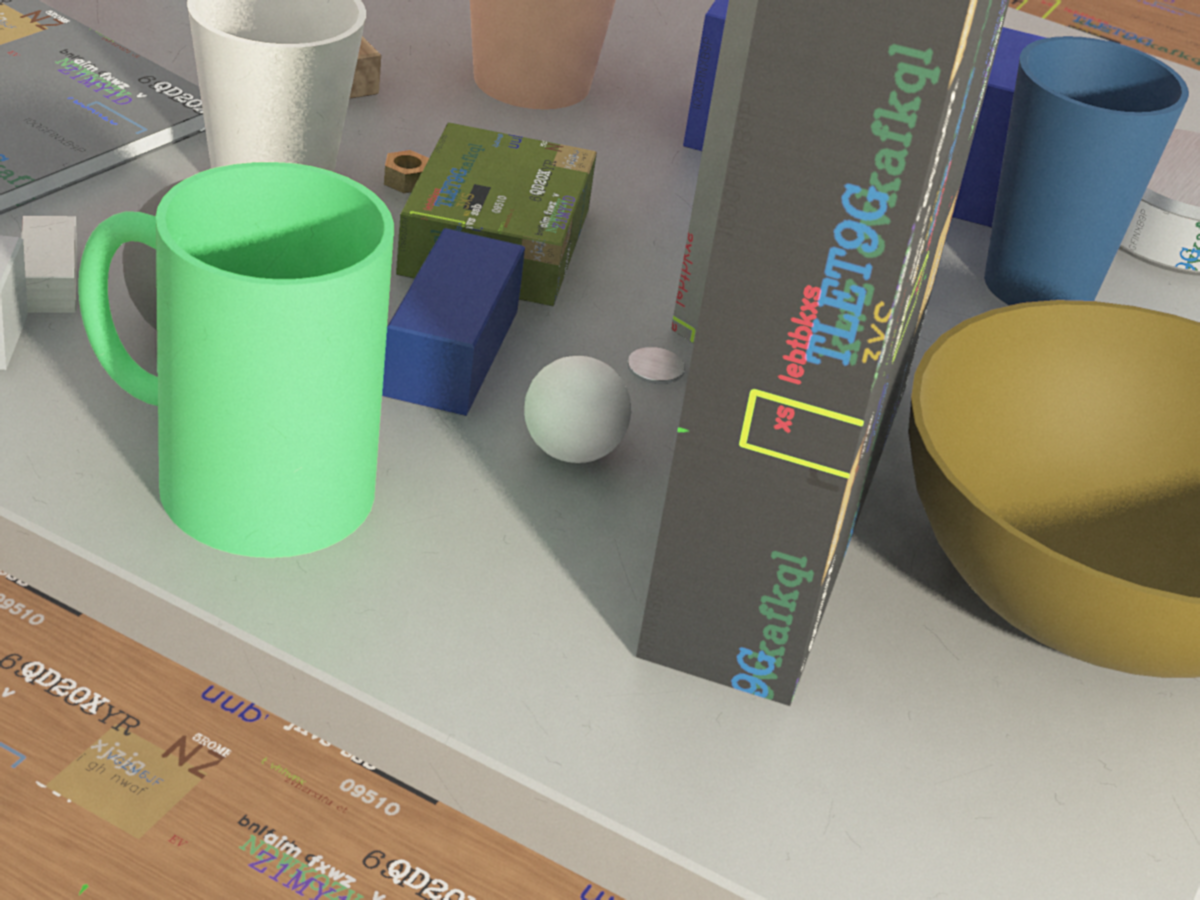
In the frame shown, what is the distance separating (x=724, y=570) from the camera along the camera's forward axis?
24.80 inches

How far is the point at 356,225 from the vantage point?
2.209 feet

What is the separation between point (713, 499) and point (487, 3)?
0.401 meters

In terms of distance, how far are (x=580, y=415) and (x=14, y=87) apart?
0.349 metres

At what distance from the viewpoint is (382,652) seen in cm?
65.0

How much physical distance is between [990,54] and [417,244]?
256 mm

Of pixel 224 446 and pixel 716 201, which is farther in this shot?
pixel 716 201

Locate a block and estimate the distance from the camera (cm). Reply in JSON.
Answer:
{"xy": [50, 263], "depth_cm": 77.6}

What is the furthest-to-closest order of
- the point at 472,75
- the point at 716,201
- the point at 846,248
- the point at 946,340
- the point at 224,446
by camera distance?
the point at 472,75 → the point at 716,201 → the point at 946,340 → the point at 224,446 → the point at 846,248

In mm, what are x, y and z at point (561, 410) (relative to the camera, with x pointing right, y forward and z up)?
(-14, 718, 14)

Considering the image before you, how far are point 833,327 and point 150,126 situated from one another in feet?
1.406

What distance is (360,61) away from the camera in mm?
938

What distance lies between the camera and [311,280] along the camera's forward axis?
2.026ft

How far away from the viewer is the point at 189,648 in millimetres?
666

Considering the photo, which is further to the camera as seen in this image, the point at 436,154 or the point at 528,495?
the point at 436,154

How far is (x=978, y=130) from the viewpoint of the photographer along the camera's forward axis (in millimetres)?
902

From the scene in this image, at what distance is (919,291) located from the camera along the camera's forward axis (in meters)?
0.685

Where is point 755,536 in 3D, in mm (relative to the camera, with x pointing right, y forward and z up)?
(49, 618, -27)
